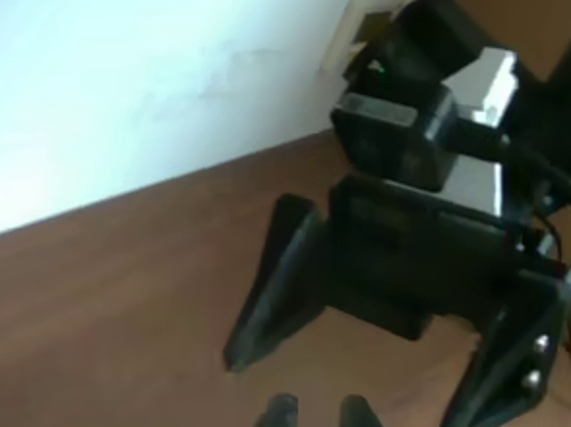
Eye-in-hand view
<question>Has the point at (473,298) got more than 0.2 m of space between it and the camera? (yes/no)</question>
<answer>yes</answer>
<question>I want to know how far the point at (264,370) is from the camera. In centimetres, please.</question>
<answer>69.4 cm</answer>
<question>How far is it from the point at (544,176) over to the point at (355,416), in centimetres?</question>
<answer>23.2 cm</answer>
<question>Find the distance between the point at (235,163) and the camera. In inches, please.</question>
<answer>37.1 in</answer>
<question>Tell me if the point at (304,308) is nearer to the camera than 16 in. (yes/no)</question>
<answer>yes</answer>
